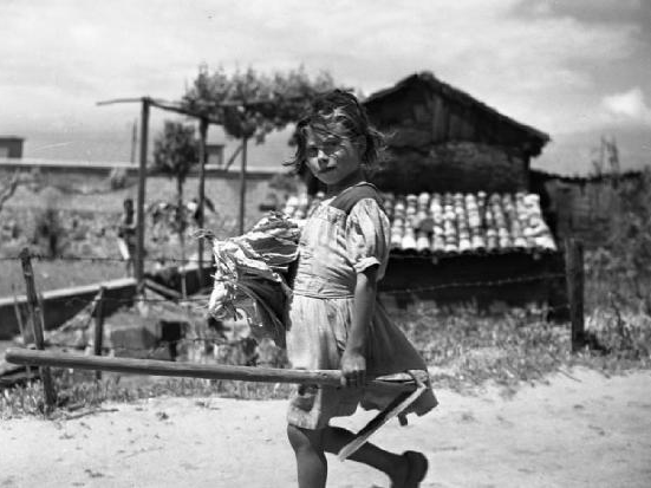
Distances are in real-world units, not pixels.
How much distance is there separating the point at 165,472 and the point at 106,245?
1825 cm

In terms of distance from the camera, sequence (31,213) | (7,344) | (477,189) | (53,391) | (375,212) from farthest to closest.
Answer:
1. (31,213)
2. (477,189)
3. (7,344)
4. (53,391)
5. (375,212)

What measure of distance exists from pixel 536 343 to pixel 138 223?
693 cm

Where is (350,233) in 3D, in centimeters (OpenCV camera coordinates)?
(9, -4, 293)

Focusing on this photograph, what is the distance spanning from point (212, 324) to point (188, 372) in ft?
20.1

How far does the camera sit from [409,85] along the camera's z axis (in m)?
11.5

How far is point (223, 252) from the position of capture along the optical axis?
120 inches

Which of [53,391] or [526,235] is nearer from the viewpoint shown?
[53,391]

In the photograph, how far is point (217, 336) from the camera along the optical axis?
761 cm

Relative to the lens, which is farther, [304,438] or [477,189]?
[477,189]

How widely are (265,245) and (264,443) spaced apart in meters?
1.75

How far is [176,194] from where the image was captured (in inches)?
850

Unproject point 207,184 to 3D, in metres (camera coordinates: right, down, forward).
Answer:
(-3.18, -1.59, 21.34)

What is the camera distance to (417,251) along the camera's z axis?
10.1 meters

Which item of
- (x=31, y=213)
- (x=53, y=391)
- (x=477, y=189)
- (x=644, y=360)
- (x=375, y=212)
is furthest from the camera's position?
(x=31, y=213)

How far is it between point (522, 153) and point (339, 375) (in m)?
9.35

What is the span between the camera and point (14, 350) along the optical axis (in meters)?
2.60

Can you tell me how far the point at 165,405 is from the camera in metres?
5.04

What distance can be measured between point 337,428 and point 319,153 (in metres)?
1.08

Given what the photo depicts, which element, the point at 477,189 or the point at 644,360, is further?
the point at 477,189

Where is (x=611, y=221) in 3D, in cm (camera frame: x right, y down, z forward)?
(466, -37, 1293)

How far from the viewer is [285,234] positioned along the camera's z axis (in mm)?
3132

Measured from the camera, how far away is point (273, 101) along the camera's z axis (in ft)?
41.0
